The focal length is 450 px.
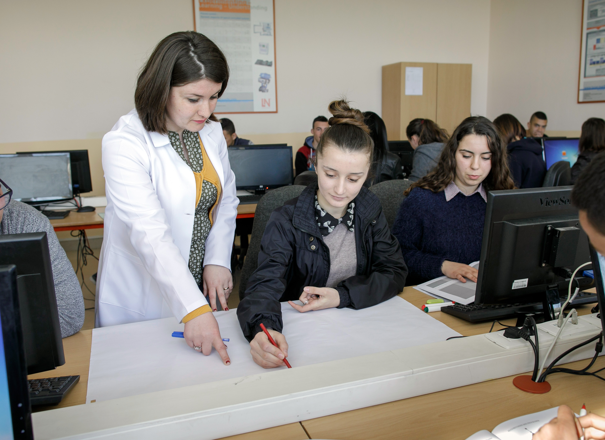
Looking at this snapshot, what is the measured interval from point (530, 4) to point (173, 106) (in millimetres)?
5634

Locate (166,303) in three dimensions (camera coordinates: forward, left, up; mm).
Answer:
(1345, 403, -248)

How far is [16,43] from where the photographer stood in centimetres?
444

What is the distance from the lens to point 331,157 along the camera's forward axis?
4.38 ft

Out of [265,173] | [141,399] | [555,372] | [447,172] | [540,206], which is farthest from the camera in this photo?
[265,173]

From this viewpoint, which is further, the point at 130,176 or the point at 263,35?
the point at 263,35

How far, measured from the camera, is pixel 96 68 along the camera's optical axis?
4.65 metres

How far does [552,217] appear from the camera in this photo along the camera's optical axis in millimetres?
1079

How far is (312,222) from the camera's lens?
51.6 inches

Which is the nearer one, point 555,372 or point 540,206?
point 555,372

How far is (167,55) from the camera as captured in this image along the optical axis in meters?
1.13

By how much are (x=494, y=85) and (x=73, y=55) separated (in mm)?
5079

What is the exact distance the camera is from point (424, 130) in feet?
12.0

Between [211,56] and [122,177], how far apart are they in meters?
0.38

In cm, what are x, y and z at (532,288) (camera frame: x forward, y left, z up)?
(111, -56, -17)

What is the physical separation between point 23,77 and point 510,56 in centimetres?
557

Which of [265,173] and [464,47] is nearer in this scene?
[265,173]

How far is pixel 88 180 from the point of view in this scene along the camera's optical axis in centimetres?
328

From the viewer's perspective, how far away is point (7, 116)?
4516 mm

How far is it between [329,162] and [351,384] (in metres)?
0.73

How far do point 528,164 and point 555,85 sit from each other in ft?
8.15

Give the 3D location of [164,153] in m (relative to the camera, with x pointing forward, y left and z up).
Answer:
(1.27, 0.38, 0.18)

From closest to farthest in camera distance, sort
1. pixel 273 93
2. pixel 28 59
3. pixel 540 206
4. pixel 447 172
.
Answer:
pixel 540 206 → pixel 447 172 → pixel 28 59 → pixel 273 93
